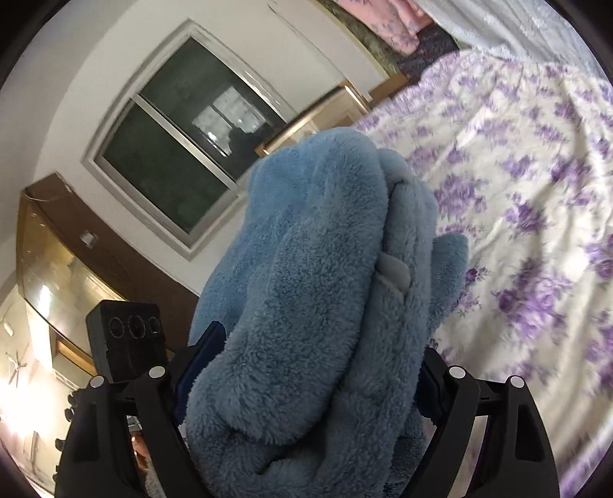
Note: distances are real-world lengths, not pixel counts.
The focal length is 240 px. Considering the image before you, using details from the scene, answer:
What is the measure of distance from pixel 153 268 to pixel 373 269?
5.886 ft

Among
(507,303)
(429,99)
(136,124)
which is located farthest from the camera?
(136,124)

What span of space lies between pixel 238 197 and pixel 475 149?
143.4 centimetres

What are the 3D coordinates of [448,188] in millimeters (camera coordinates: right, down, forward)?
(167, -86, 236)

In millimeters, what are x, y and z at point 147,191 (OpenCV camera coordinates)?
(-1132, -486, 1328)

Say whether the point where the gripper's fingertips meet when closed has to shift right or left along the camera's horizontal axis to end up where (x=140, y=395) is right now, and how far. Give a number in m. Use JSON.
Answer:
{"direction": "left", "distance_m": 0.056}

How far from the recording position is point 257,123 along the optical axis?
1242mm

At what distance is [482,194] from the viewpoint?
19.6cm

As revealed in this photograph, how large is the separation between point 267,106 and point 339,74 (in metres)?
0.468

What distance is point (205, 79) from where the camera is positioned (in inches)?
39.54

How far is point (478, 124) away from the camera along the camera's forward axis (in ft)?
0.839

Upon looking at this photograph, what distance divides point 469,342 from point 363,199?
0.136 metres

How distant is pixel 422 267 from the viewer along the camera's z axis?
0.070 meters

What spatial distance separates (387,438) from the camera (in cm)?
5.2

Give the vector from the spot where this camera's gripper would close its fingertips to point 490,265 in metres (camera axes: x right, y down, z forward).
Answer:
(0.149, -0.032, 0.023)

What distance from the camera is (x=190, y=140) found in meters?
1.213

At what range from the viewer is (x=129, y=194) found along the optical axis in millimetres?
1263

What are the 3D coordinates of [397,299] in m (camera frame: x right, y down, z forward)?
(0.027, 0.012, 0.066)

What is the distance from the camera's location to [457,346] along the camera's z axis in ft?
0.448

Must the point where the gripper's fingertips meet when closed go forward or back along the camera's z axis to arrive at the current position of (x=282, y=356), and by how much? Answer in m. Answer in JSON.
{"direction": "back", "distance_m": 0.068}

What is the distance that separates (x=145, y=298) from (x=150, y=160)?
36.48 inches

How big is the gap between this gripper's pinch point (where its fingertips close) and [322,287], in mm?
68

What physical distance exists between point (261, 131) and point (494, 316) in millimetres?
1481

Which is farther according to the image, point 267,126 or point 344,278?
point 267,126

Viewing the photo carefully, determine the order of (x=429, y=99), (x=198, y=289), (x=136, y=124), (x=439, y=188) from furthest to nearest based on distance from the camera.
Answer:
1. (x=198, y=289)
2. (x=136, y=124)
3. (x=429, y=99)
4. (x=439, y=188)

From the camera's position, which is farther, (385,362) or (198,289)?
(198,289)

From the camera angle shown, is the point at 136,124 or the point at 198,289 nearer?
the point at 136,124
